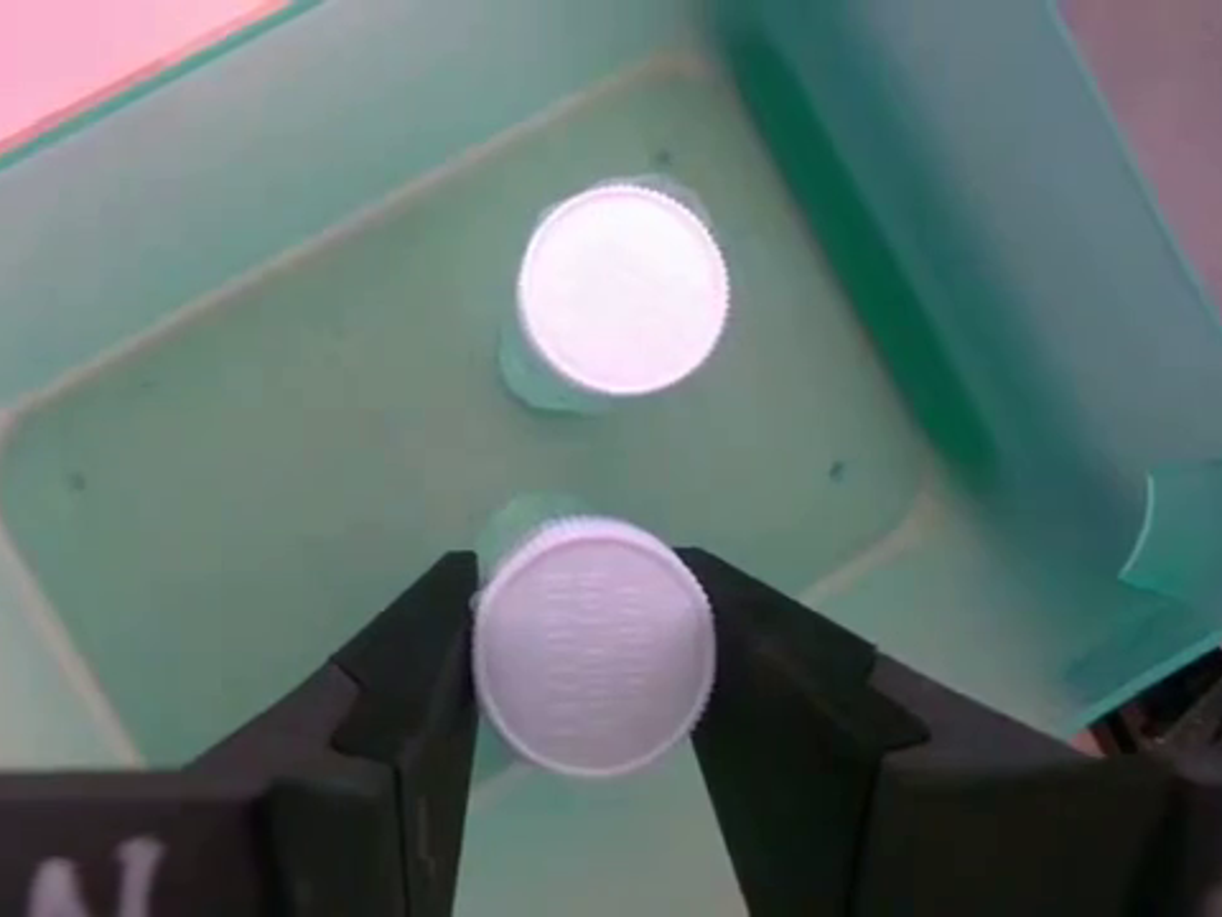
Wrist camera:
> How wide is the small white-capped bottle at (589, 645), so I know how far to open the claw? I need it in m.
~0.025 m
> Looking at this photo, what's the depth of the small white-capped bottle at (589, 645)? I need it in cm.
~8.7 cm
